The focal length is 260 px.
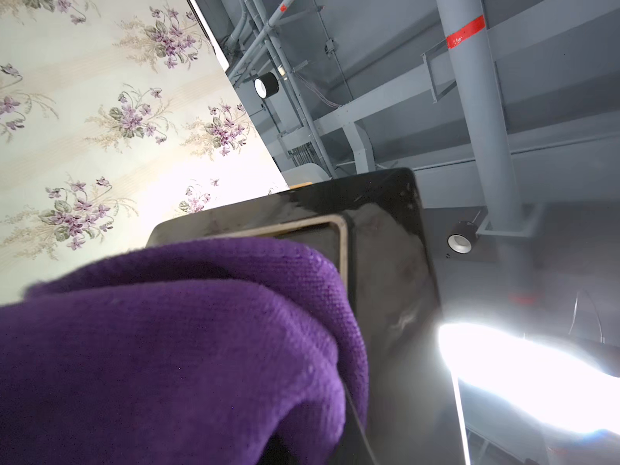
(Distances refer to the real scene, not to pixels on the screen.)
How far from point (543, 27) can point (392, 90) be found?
903mm

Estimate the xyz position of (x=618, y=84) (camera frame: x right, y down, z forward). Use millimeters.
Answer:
(1834, -822, 1487)

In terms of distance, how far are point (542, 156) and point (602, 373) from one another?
167.7cm

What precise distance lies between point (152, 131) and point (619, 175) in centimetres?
217.2

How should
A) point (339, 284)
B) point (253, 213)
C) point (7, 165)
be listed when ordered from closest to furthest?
point (339, 284), point (253, 213), point (7, 165)

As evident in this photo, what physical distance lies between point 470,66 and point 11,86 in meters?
1.700

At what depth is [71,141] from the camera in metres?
0.530

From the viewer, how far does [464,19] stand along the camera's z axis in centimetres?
122.8

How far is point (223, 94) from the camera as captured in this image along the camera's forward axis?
69.7 centimetres

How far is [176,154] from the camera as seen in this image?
25.14 inches

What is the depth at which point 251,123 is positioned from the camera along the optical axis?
2.443 feet

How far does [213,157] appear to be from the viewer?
68.8 cm

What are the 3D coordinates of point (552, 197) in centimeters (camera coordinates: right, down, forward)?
(156.2, -21.2, 163.3)

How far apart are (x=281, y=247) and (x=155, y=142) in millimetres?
671

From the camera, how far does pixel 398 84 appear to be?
1.910 m

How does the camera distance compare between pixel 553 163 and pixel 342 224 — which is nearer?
pixel 342 224

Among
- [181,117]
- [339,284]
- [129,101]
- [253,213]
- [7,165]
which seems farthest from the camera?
[181,117]

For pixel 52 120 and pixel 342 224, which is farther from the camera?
pixel 52 120

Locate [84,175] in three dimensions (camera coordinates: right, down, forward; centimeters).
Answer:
(-46.0, -11.0, 54.4)

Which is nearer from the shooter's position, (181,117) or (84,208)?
(84,208)

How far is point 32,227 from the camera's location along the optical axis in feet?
1.654

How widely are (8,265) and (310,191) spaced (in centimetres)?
65.3

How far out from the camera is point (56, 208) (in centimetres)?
52.2
